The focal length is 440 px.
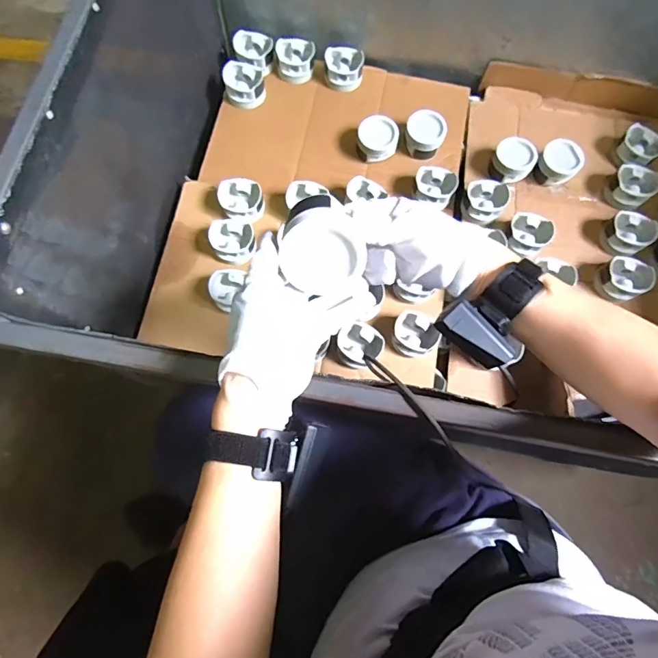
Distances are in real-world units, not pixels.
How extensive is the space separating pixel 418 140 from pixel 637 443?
636 mm

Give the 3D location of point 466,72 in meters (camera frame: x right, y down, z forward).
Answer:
(0.279, -0.519, 0.884)

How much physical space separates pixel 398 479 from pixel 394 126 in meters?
0.646

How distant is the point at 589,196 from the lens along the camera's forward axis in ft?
2.762

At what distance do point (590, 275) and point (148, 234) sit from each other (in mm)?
787

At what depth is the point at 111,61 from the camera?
1.853 feet

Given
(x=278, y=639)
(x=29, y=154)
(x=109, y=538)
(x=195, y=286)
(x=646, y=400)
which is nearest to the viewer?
(x=646, y=400)

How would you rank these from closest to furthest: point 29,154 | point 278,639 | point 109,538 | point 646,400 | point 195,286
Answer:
point 646,400
point 278,639
point 29,154
point 195,286
point 109,538

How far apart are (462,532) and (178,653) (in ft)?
0.876

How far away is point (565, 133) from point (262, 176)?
0.616m

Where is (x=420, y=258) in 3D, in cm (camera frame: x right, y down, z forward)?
(8.3, -6.3, 39.4)

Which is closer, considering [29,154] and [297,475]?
[297,475]

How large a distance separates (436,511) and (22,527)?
105.4 centimetres

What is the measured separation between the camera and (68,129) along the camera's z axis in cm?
51.2

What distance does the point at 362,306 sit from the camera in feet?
2.457

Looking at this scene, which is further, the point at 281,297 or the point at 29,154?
the point at 29,154

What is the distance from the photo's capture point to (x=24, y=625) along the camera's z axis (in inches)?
38.48

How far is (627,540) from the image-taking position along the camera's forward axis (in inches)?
38.75

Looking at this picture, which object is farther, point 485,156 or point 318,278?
point 485,156

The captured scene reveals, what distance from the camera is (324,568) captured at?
43.2cm

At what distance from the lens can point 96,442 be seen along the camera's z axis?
115.0 cm

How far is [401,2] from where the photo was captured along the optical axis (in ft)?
2.581

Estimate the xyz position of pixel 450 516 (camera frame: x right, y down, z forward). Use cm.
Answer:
(11.9, 18.4, 42.9)
